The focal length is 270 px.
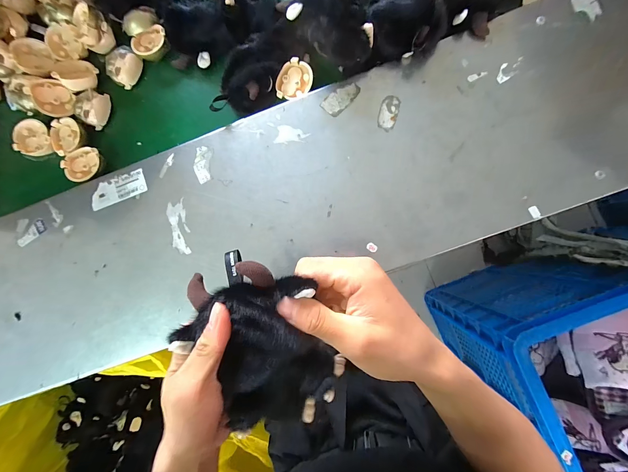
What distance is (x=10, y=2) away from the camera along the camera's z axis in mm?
366

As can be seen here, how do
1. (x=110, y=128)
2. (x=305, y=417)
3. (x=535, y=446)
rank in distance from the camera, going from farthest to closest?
(x=110, y=128) > (x=535, y=446) > (x=305, y=417)

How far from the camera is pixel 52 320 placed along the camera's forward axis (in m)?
0.35

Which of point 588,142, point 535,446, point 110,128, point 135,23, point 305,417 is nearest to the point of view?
point 305,417

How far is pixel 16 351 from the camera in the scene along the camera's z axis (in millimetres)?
353

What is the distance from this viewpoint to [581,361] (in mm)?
522

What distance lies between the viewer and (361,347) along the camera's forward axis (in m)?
0.17

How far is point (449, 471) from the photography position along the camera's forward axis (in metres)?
0.28

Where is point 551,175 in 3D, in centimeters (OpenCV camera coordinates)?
(27.5, -7.0, 31.0)

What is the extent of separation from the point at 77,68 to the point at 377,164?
17.21 inches

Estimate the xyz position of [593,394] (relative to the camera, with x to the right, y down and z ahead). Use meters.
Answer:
(0.550, 0.312, 0.527)

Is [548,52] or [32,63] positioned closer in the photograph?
[548,52]

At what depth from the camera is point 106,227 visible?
1.166 feet

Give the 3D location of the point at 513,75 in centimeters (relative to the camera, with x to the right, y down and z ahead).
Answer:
(23.3, -18.7, 31.2)

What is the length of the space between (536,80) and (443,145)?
127 millimetres

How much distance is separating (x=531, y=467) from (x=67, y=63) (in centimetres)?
72.3

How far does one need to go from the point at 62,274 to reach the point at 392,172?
44.6 centimetres

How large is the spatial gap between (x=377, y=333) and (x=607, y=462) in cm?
75.4

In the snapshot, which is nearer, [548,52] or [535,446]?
[535,446]

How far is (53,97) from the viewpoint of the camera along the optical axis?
1.204 feet

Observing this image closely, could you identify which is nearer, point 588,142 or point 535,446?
point 535,446

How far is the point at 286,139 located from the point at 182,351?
0.837 ft

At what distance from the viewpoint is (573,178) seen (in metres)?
0.31
